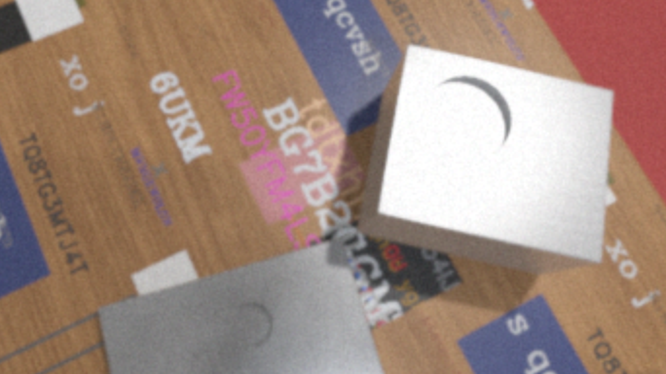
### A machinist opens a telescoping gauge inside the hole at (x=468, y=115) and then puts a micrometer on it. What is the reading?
About 43 mm

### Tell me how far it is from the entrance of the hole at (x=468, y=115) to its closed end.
About 8 mm

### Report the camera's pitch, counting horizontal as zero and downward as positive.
About 76°

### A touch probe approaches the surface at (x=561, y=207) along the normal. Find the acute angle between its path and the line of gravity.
About 0°

